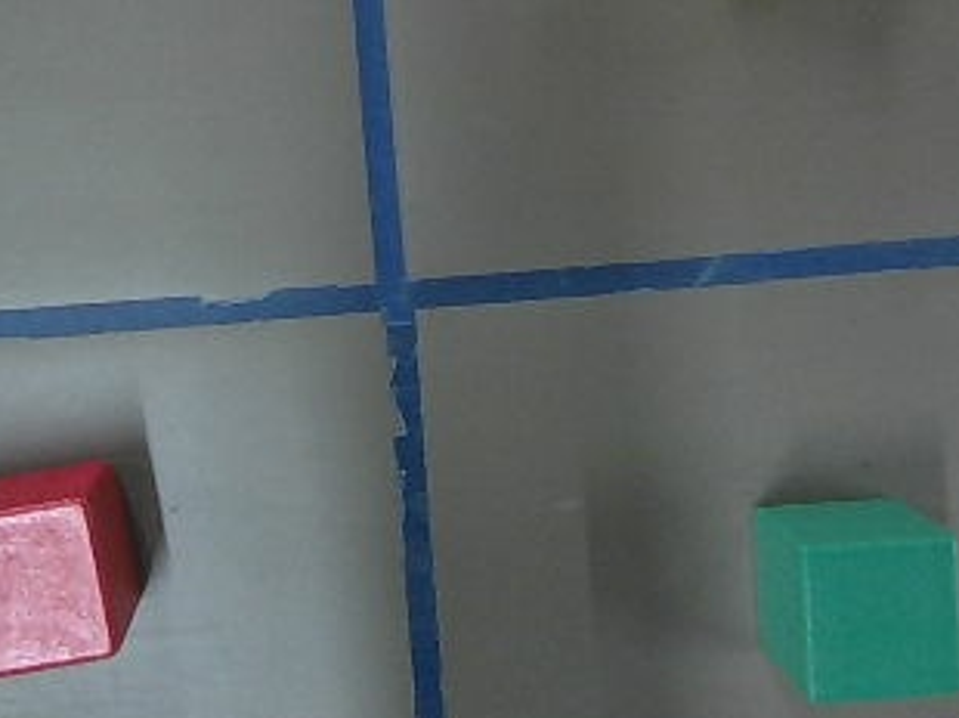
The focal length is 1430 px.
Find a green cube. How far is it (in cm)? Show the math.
Pixel: (861, 577)
Endpoints: (854, 503), (868, 701)
Apparent span = √((868 − 854)² + (701 − 503)²) = 198 px
Actual span ≈ 6.2 cm
Depth = focal length × actual span / apparent span = 1430 × 6.2 / 198 = 44.8 cm
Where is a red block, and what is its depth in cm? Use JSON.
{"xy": [35, 561], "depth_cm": 41.8}
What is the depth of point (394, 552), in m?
0.47
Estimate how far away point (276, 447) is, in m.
0.47
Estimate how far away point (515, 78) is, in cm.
46.6
